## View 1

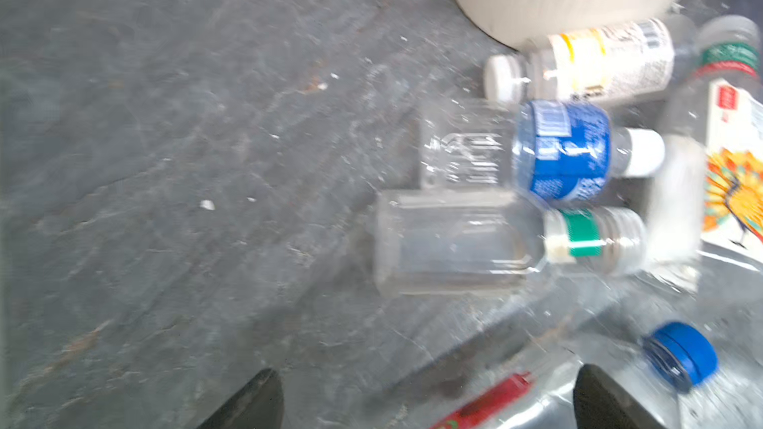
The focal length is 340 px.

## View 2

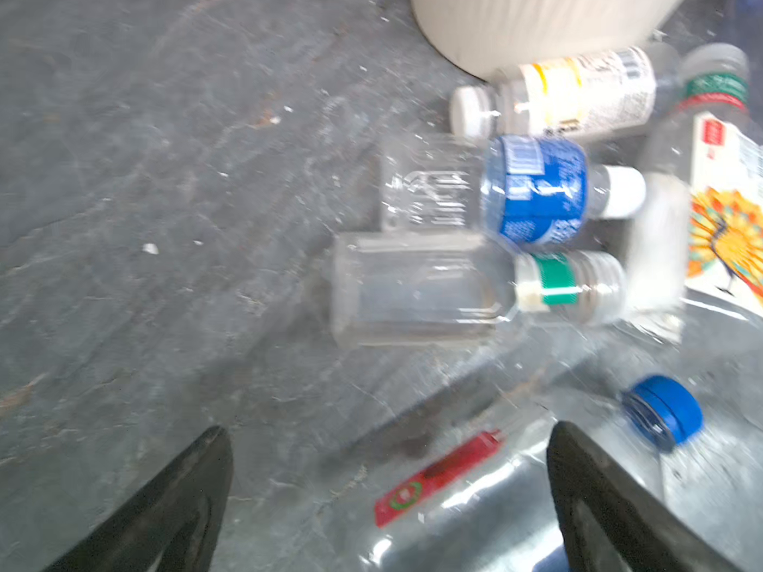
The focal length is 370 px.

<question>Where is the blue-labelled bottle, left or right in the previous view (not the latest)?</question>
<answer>Right</answer>
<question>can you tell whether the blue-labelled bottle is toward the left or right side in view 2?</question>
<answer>Right</answer>
